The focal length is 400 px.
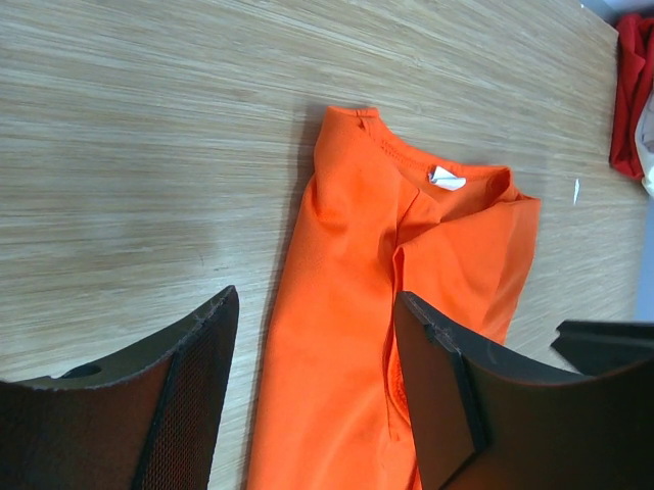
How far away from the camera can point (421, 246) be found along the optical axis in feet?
0.835

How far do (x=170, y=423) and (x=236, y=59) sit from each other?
16.1 cm

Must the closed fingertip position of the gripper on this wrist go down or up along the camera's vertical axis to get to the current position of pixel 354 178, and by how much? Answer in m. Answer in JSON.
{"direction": "up", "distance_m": 0.055}

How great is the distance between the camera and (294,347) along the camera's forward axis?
21.9 centimetres

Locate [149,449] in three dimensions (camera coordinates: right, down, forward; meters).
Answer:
(-0.032, 0.036, 0.070)

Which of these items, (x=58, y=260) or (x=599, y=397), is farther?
(x=58, y=260)

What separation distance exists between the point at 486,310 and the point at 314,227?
0.179 m

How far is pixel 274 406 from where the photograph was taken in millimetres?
217

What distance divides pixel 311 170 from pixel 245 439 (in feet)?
0.487

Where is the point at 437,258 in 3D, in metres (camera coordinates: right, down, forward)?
(0.073, 0.008, 0.268)

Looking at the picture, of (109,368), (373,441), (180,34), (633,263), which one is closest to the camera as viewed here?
(109,368)

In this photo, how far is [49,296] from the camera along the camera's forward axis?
5.90 inches

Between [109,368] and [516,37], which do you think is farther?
[516,37]

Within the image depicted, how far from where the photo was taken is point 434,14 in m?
0.266

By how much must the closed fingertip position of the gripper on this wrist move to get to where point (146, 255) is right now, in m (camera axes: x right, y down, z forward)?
(-0.074, -0.015, 0.021)

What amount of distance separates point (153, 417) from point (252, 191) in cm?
13.9

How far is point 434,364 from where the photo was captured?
0.317 feet

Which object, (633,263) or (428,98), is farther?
(633,263)

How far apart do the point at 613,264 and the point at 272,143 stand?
0.570 metres

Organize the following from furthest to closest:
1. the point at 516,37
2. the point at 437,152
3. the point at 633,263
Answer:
the point at 633,263 → the point at 516,37 → the point at 437,152

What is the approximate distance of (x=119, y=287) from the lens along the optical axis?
16.5 centimetres

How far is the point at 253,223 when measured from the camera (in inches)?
7.89

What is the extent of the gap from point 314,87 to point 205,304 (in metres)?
0.140

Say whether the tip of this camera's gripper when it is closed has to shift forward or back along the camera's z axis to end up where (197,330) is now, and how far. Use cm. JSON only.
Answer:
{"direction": "back", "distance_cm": 5.0}

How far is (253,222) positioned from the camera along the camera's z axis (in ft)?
0.658

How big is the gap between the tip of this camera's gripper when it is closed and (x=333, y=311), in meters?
0.077

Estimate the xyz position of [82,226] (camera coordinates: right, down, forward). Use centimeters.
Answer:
(-9.5, -0.8, 15.4)
